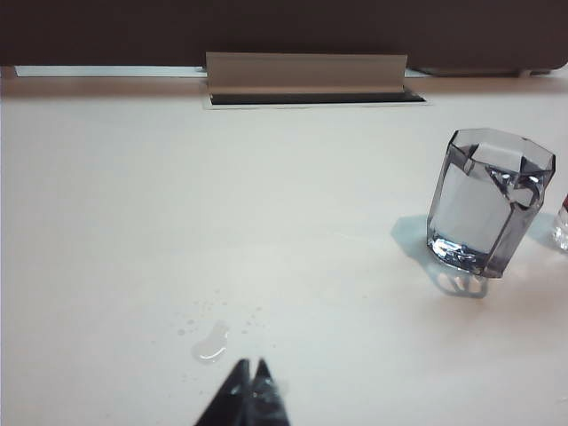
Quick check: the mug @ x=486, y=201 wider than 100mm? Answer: no
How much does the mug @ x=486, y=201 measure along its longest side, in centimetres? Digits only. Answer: 12.1
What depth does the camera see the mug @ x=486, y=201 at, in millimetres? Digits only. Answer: 298
